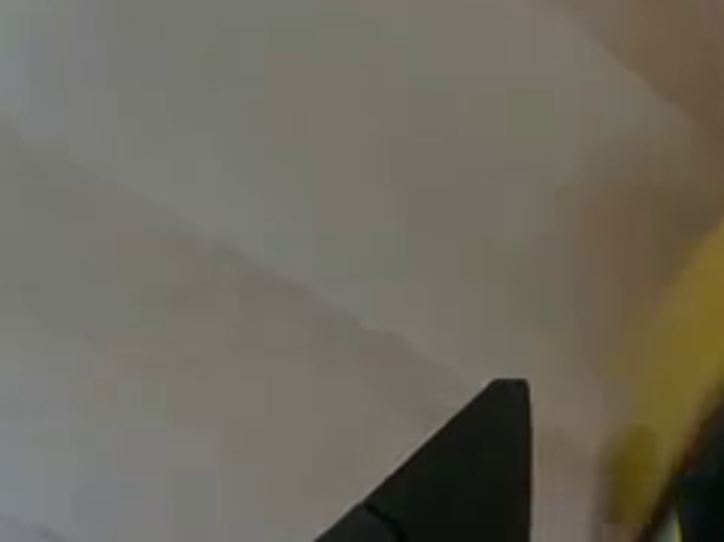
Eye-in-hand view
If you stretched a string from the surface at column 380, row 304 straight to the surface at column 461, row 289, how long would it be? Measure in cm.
1
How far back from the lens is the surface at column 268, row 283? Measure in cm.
12
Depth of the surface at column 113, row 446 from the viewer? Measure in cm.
13
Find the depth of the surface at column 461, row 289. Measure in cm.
12
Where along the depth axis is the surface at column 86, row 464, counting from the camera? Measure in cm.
13
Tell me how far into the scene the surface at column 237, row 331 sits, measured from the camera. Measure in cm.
12
